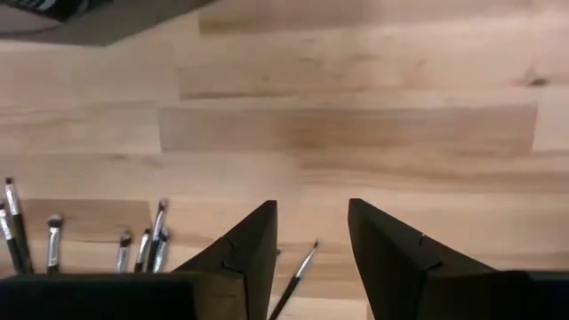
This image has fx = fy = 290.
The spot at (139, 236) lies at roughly 10.5 inches from the camera.
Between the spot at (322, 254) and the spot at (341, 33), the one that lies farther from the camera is the spot at (322, 254).
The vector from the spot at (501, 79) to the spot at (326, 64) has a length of 4.8 inches.
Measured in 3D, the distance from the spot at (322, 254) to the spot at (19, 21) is 10.5 inches.
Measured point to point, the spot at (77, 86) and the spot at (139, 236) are 5.6 inches apart.
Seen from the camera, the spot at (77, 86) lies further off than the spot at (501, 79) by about 1.9 inches.
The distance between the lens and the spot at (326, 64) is 8.3 inches.
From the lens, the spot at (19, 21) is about 7.0 inches away.
